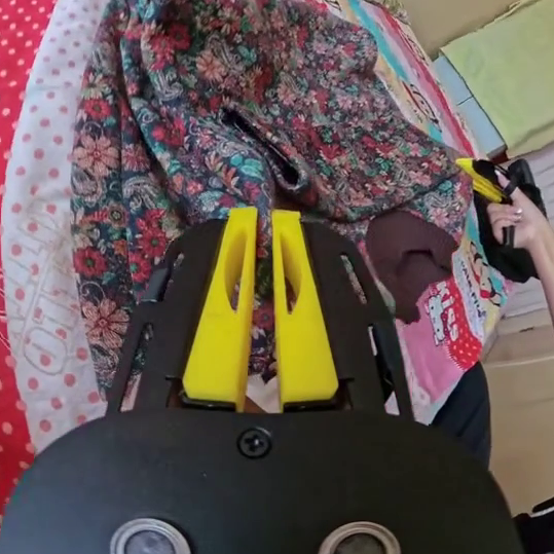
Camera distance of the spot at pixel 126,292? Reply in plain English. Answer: The spot at pixel 126,292 appears at a camera distance of 17.1 cm.
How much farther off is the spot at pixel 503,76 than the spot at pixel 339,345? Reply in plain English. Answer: The difference in camera distance, the spot at pixel 503,76 minus the spot at pixel 339,345, is 108.5 cm.
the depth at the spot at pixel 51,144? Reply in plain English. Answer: The depth of the spot at pixel 51,144 is 16.2 cm.
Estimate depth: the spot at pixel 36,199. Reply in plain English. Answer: Looking through the camera, the spot at pixel 36,199 is about 15.5 cm away.
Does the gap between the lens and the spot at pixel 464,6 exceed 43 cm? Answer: yes
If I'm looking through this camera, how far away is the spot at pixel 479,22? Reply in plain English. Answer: By my estimate, the spot at pixel 479,22 is 107.5 cm from the camera.
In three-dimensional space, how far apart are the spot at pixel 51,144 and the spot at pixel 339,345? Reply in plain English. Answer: Measured point to point, the spot at pixel 51,144 and the spot at pixel 339,345 are 23.2 cm apart.
